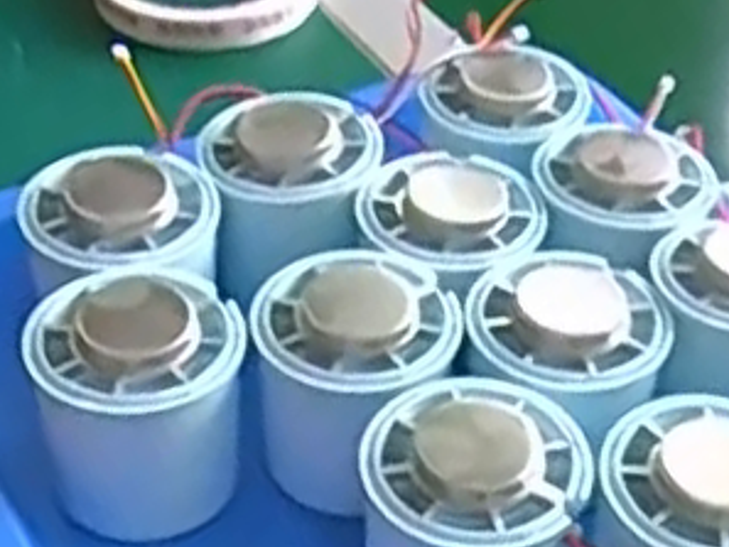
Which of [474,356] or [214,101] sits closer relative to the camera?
[474,356]

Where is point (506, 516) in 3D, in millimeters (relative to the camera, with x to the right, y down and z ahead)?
(33, 56, 332)

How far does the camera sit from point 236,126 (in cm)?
44.4

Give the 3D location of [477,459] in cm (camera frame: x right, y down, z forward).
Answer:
(2.6, 4.3, 33.4)

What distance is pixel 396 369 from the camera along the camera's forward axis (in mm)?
369

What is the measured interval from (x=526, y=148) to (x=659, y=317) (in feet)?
0.270

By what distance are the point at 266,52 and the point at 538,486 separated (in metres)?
0.307

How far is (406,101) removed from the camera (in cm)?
47.1

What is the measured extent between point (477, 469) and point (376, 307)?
0.061 metres

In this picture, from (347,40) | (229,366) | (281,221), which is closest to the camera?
(229,366)

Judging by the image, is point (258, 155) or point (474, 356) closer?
point (474, 356)

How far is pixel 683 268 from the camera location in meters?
0.401

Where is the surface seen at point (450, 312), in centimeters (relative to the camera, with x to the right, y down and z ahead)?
(2.3, 1.1, 38.7)

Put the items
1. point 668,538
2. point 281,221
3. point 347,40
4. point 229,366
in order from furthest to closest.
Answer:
point 347,40 → point 281,221 → point 229,366 → point 668,538

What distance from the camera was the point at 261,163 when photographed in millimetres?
434

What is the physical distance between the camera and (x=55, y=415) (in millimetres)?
372

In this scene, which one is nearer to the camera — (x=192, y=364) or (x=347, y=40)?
(x=192, y=364)

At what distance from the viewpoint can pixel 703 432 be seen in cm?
35.0

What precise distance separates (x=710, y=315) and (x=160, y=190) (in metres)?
0.157

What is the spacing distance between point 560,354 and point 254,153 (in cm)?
12.1

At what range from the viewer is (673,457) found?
1.115 ft

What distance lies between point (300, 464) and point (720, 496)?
0.383 feet

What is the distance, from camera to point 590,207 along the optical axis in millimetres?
423
